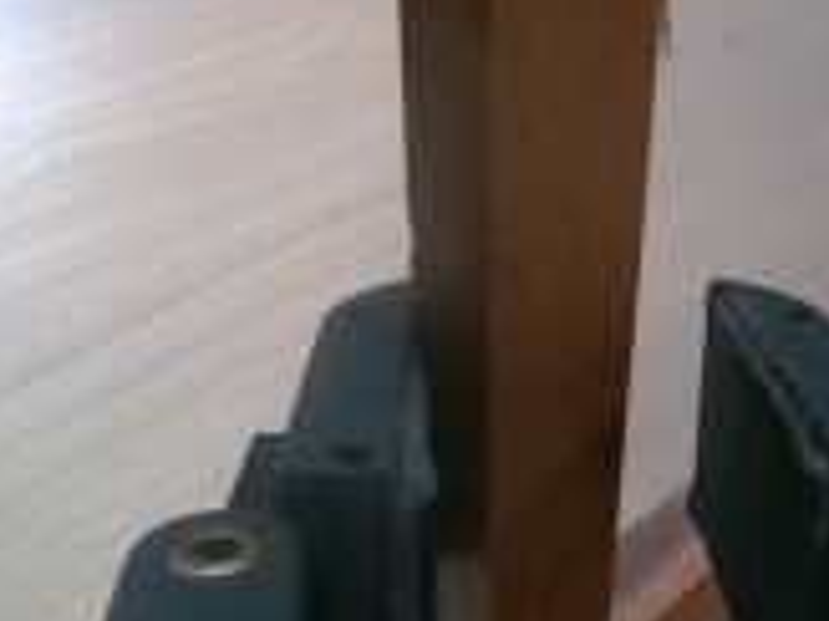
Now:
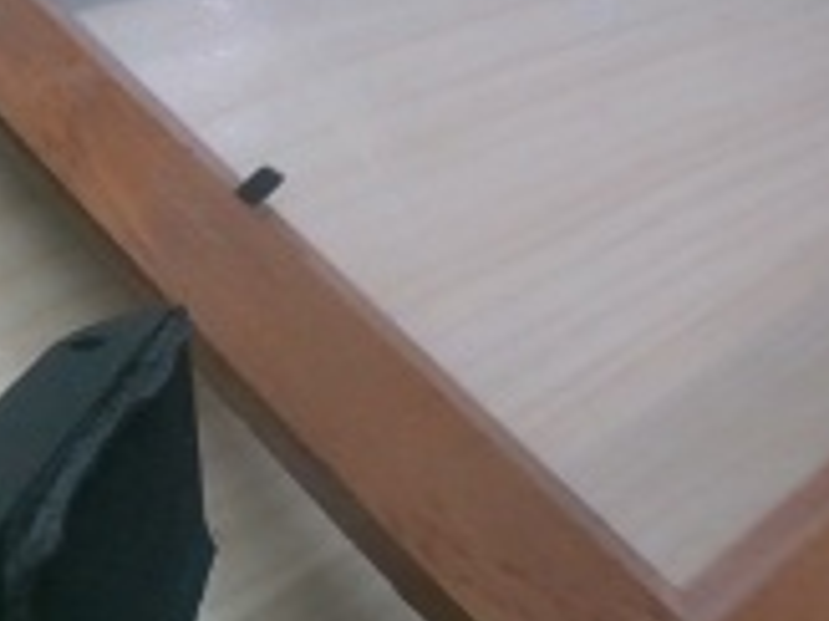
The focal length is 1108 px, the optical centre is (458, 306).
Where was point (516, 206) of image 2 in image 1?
hidden
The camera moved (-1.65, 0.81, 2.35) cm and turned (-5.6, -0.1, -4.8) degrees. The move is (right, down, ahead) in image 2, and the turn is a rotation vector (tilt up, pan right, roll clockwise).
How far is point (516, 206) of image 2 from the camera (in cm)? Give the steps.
In image 1: hidden, so can't triangulate
Depth by eye: about 20.6 cm
